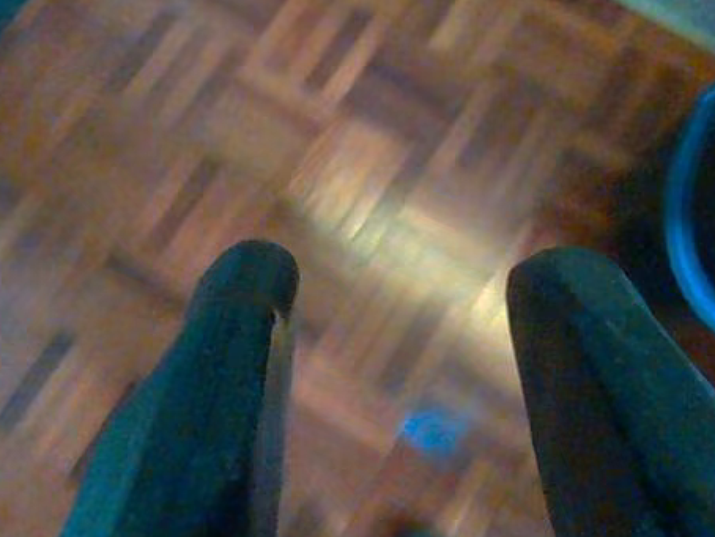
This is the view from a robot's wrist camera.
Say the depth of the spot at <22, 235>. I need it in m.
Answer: approximately 0.724 m
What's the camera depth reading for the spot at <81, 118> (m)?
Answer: approximately 0.745 m
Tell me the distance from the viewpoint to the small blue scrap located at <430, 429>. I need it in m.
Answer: approximately 0.669 m
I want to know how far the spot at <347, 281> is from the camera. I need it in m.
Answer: approximately 0.696 m
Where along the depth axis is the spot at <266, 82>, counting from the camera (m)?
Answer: approximately 0.735 m
